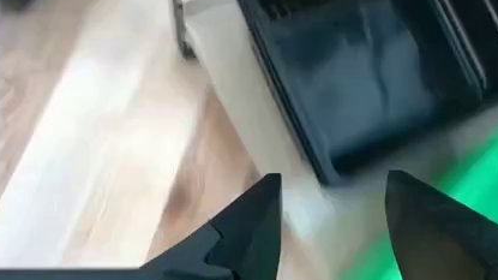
1. If the camera were level and pointing due south, would the black basket located at (403, 36) be toward the east or west?
west
2. To drag the black basket located at (403, 36) toward the middle of the image, which side of it do you hold, left or right?
left
